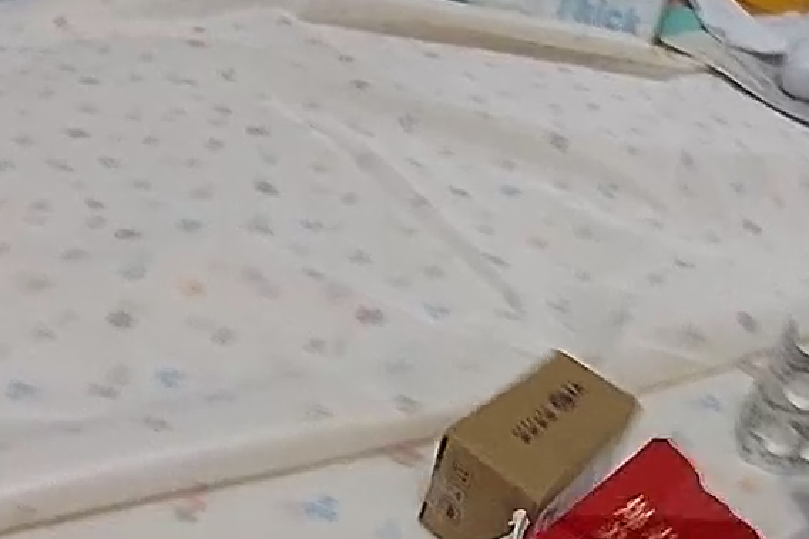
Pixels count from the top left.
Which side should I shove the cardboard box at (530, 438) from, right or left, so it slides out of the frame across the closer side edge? left
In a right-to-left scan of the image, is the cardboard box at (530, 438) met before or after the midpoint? before
